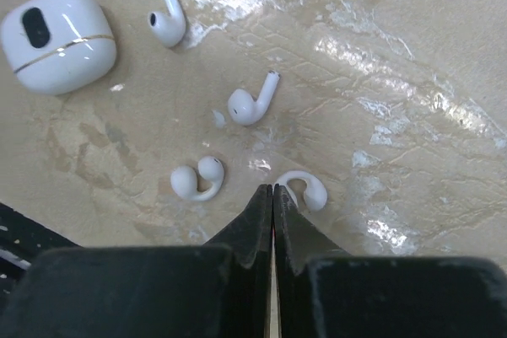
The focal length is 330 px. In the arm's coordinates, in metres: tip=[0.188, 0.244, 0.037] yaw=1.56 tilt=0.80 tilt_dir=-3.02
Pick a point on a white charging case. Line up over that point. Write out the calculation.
White charging case: pixel (56, 38)
Going straight down, the gripper lands at: (280, 182)
Error right in the image: about -0.103 m
Error up in the image: about 0.072 m
Image right, in the arm's axes = (cos(yaw), sin(yaw)) = (cos(1.56), sin(1.56)) = (0.011, 1.000)
Image up, in the arm's axes = (-sin(yaw), cos(yaw)) = (-1.000, 0.011)
Move = error right * image right + error up * image up = -0.103 * (0.011, 1.000) + 0.072 * (-1.000, 0.011) = (-0.073, -0.102) m
New position = tip + move = (0.188, 0.244) + (-0.073, -0.102) = (0.115, 0.142) m
Length of the move = sqrt((-0.073)^2 + (-0.102)^2) = 0.125 m
Lined up before the move (within 0.02 m)? 0.125 >= 0.02, so no
